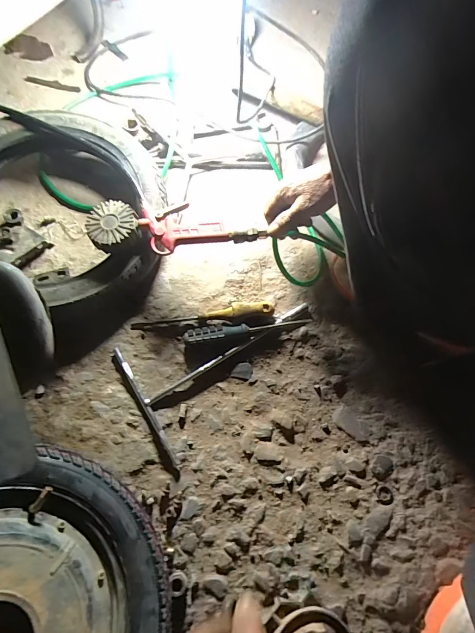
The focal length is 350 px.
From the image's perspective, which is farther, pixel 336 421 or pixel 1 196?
pixel 1 196

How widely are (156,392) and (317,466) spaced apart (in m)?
0.252

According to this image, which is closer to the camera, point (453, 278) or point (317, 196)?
point (317, 196)

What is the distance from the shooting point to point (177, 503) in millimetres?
471

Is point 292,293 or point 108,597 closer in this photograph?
point 108,597

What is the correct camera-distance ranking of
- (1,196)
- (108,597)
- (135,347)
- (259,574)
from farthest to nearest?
(1,196), (135,347), (259,574), (108,597)

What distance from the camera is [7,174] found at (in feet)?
2.042

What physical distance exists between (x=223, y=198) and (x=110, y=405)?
424 millimetres

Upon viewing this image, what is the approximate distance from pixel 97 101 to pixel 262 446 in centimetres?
71.5

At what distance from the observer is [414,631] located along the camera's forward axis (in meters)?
0.443

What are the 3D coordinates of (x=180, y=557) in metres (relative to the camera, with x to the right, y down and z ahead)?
(-0.074, 0.311, 0.455)

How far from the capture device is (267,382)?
53.0 centimetres

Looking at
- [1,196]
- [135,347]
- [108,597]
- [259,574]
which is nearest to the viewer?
[108,597]

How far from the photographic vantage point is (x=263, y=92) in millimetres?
806

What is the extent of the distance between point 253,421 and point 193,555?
185 millimetres

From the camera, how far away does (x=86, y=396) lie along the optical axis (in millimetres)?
510

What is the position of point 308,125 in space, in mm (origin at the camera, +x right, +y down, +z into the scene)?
(135, -363, 671)

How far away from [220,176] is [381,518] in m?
0.610

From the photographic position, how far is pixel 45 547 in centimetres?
36.2

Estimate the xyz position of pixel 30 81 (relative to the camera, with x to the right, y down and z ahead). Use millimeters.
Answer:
(-424, -481, 723)

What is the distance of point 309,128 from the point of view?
26.11 inches

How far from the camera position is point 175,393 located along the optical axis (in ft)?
1.698

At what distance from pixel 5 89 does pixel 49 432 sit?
664 mm
